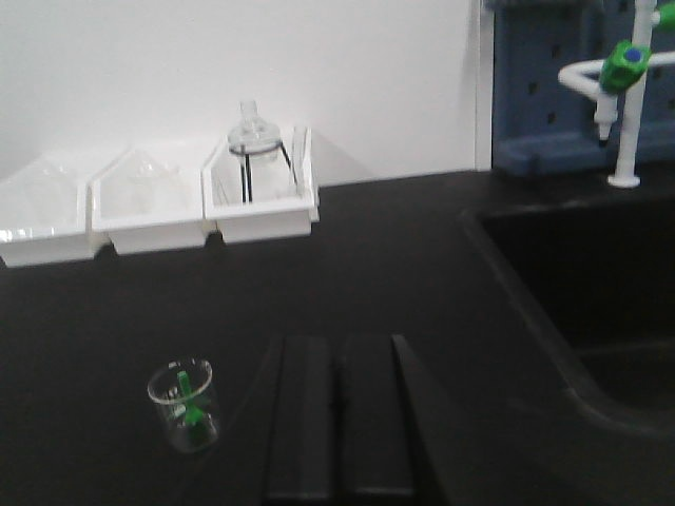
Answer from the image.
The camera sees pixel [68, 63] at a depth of 33.3 in.
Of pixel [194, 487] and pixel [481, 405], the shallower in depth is pixel [194, 487].
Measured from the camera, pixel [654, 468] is 14.3 in away.
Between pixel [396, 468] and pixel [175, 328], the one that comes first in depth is pixel [396, 468].
